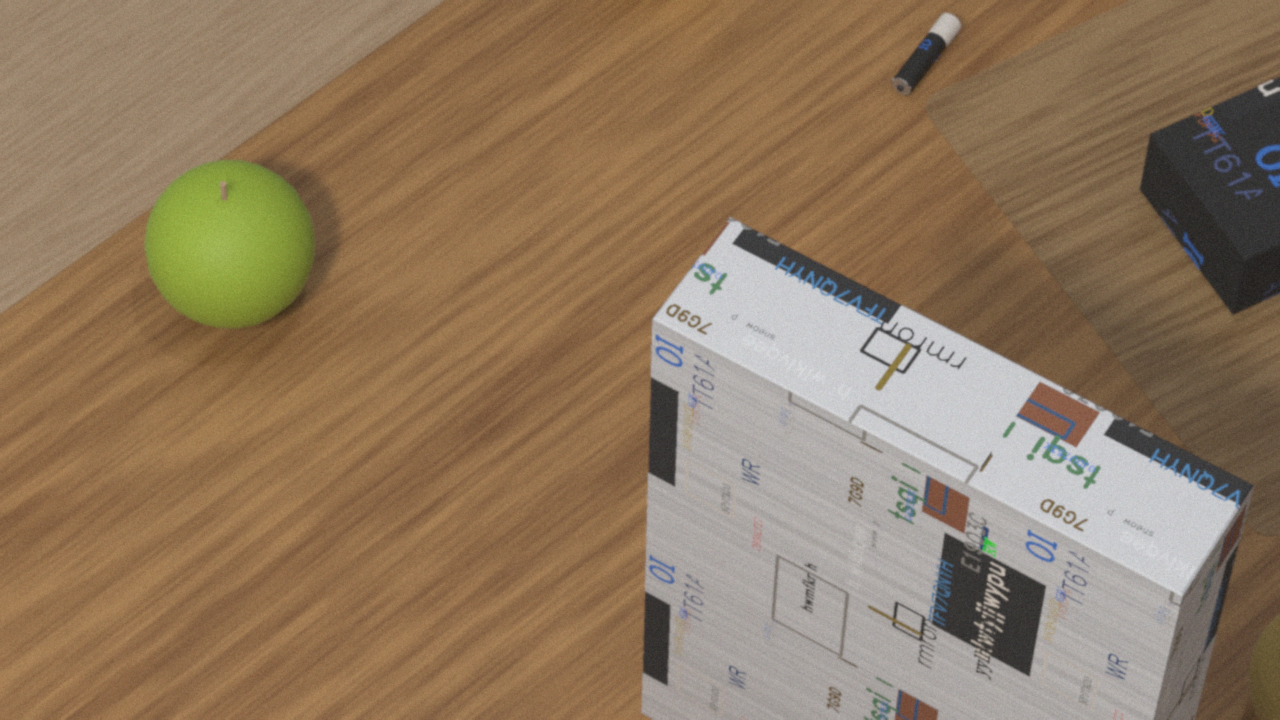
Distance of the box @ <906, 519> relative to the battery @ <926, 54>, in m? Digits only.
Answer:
0.45
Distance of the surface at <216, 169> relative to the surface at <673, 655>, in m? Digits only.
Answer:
0.30
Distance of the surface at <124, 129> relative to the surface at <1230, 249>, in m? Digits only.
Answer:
1.06
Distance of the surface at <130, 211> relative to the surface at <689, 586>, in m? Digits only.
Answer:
1.10
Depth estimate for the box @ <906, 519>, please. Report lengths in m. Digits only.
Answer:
1.45
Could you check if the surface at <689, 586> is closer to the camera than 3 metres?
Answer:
yes
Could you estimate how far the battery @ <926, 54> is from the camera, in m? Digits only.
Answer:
1.86
